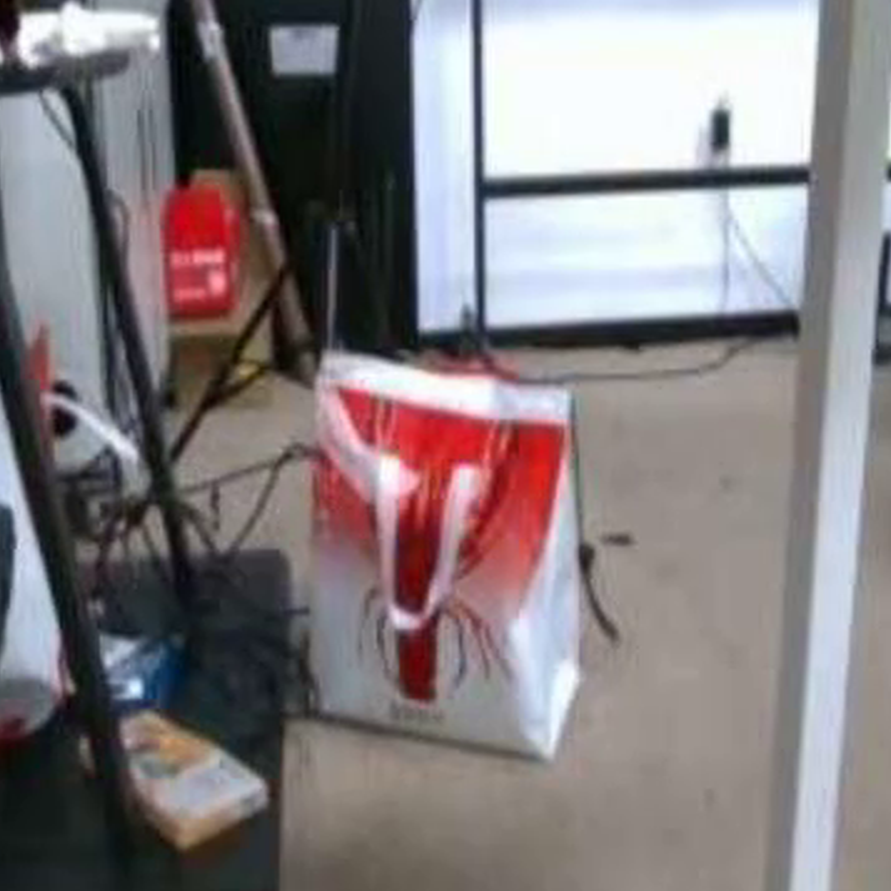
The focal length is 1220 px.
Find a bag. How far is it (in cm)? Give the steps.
Position in the image: (445, 592)
Opposite edges: (314, 553), (576, 559)
Size in pixels = √((576 - 314)² + (559 - 553)²) = 262 px
Real size ≈ 29.1 cm
Distance = focal length × real size / size in pixels = 1220 × 29.1 / 262 = 135.5 cm
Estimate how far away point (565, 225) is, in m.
2.976
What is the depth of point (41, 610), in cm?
112.0
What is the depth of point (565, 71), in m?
2.892
